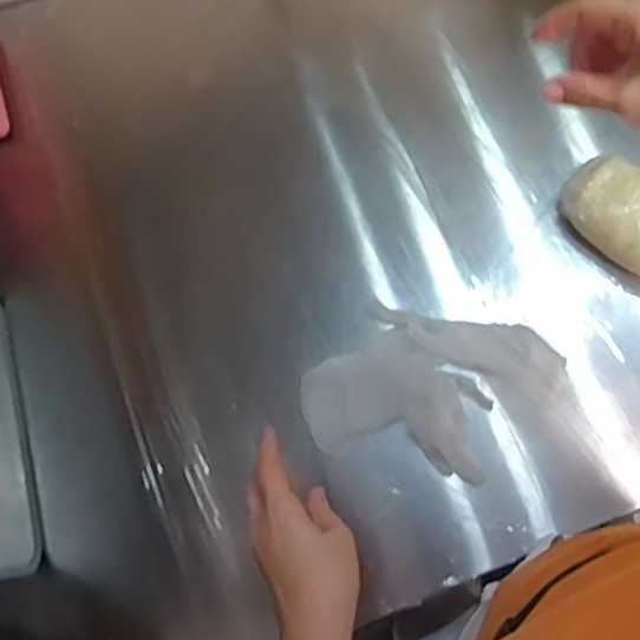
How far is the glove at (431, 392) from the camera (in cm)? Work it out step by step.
Opposite edges: (301, 407), (564, 359)
Real span ≈ 25.7 cm
Span in pixels = √((564 - 301)² + (407 - 359)²) = 267 px
Focal length ≈ 700 px
Depth = focal length · real span / span in pixels = 700 · 25.7 / 267 = 67.4 cm
